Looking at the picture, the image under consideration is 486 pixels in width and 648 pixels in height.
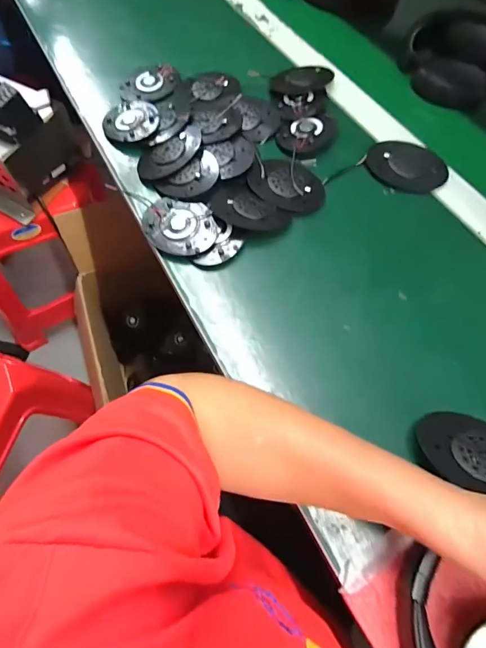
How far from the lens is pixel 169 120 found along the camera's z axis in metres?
0.453

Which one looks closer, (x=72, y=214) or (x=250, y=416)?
(x=250, y=416)

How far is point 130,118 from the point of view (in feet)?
1.495

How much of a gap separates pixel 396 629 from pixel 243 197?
0.367 m

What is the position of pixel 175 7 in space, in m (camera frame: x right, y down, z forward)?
(-0.114, -0.541, 0.594)

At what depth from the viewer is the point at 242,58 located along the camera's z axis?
1.803ft

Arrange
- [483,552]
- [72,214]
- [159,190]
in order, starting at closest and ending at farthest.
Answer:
[483,552], [159,190], [72,214]

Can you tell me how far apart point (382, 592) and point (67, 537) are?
0.251 meters

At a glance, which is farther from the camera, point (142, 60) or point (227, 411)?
point (142, 60)

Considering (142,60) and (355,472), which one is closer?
(355,472)

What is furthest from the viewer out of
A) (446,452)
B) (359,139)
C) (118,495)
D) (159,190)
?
(359,139)

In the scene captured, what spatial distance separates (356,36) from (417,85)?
129 mm

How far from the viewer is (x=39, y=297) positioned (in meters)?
1.296

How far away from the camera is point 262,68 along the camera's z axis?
0.533 meters

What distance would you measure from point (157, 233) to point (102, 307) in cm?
70.0

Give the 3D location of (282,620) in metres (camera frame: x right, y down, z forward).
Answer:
(0.017, 0.153, 0.244)

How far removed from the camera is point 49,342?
1094 mm

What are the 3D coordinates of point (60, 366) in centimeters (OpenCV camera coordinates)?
(-50.3, 10.8, 105.8)

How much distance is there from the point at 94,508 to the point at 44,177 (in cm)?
72.0

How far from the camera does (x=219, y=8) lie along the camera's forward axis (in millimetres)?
572

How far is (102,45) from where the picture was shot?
0.594 m

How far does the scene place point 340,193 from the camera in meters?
0.447

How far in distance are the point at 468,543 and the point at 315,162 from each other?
362mm
